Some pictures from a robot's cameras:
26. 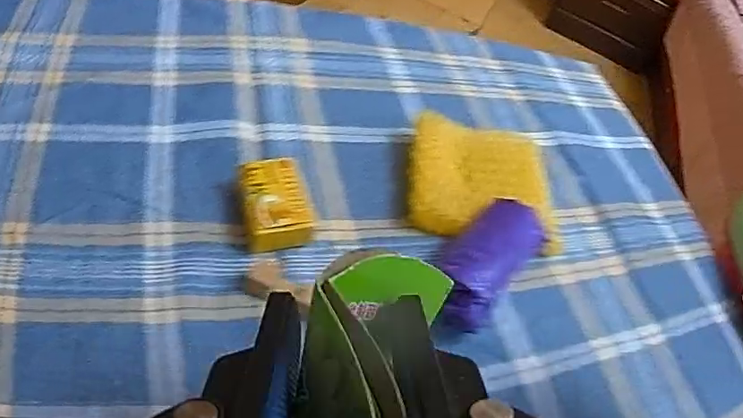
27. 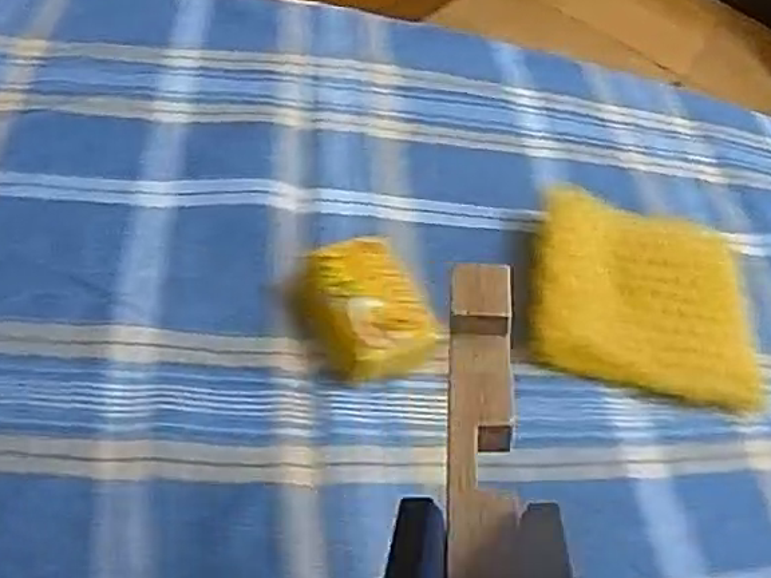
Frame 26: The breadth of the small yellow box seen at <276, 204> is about 1.2 inches.
